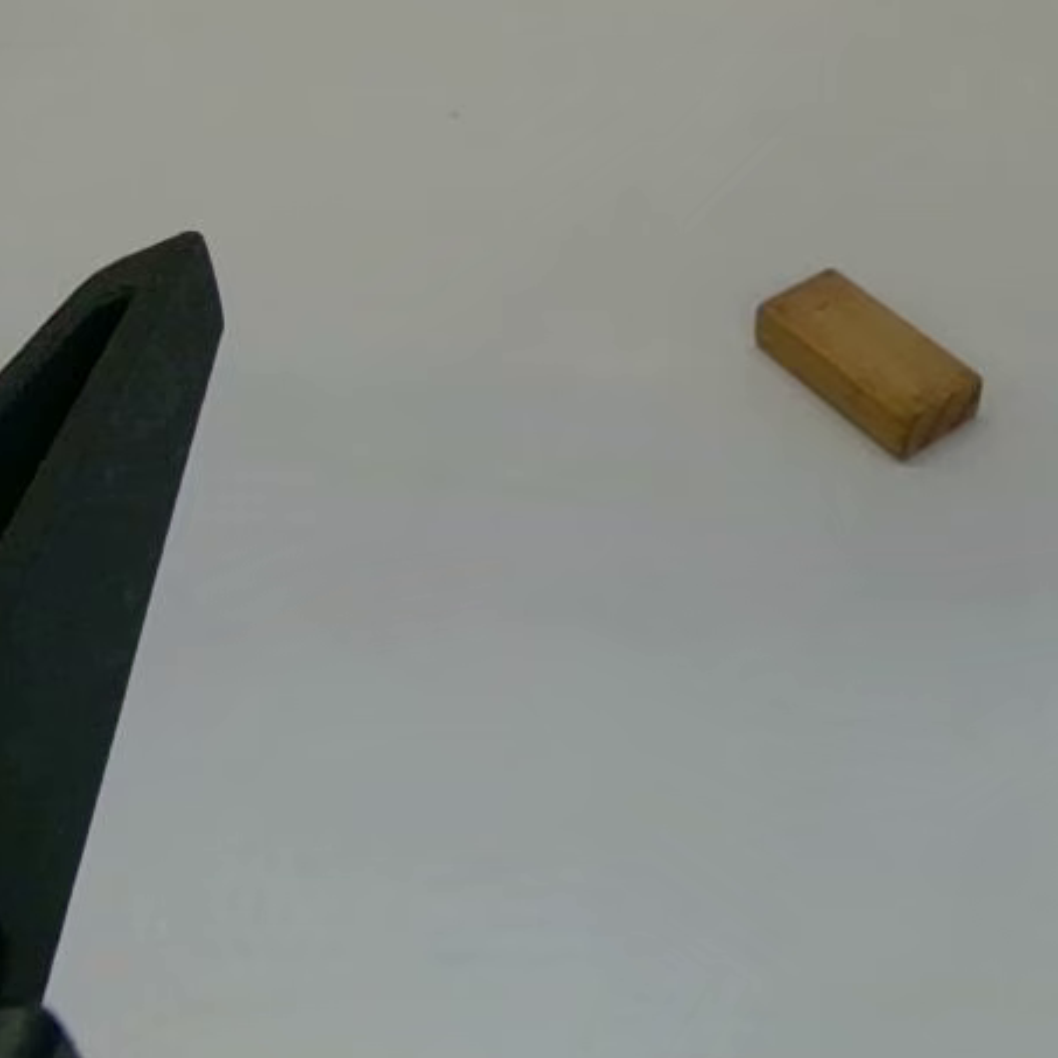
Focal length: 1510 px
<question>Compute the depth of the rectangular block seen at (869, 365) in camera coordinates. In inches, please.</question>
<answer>15.5 inches.</answer>
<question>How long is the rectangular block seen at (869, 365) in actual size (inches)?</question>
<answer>2.4 inches.</answer>
